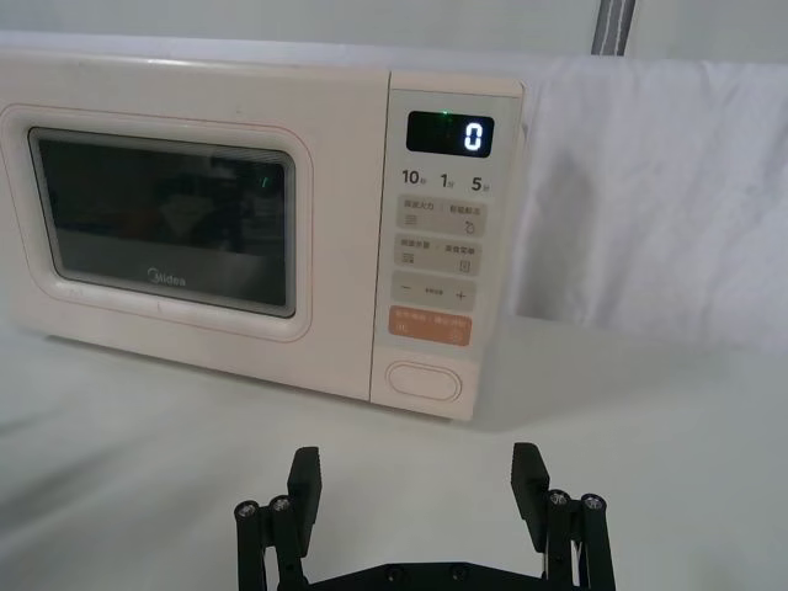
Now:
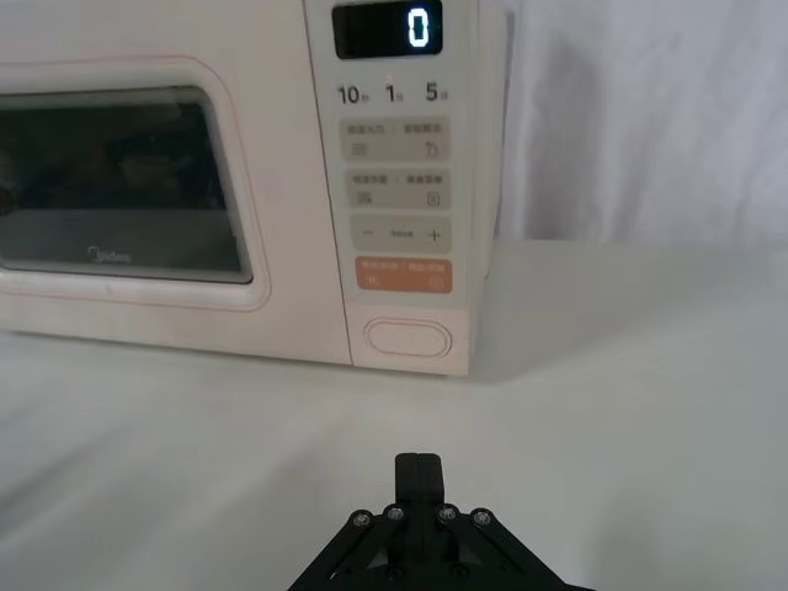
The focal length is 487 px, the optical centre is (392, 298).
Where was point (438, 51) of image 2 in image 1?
[486, 155]
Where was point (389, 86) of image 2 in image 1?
[444, 175]
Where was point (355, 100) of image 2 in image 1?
[414, 181]
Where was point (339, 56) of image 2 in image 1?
[408, 147]
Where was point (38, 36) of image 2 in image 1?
[166, 97]
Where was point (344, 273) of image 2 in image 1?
[378, 319]
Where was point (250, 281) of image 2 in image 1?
[291, 316]
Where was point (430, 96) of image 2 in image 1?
[475, 187]
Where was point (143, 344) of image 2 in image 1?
[173, 362]
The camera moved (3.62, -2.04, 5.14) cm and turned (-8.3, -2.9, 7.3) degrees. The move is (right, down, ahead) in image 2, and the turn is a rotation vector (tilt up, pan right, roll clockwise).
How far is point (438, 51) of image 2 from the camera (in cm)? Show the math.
In image 1: (486, 155)
Lens distortion: small
Without the rotation = (486, 155) rotated by (8.3, 2.9, -7.3) degrees = (493, 59)
Parallax in x = 493 - 438 = 55 px
Pixels from centre = 493 - 392 = 101 px
Depth = (focal length * move right - pixels from centre * move ahead) / parallax = (487 * 3.62 - 101 * 5.14) / 55 = (1762.94 - 519.14) / 55 = 1243.8 / 55 = 22.6 cm
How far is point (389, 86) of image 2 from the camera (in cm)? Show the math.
In image 1: (444, 175)
Lens distortion: small
Without the rotation = (444, 175) rotated by (8.3, 2.9, -7.3) degrees = (451, 88)
Parallax in x = 451 - 389 = 62 px
Pixels from centre = 451 - 392 = 59 px
Depth = (focal length * move right - pixels from centre * move ahead) / parallax = (487 * 3.62 - 59 * 5.14) / 62 = (1762.94 - 303.26) / 62 = 1459.68 / 62 = 23.5 cm
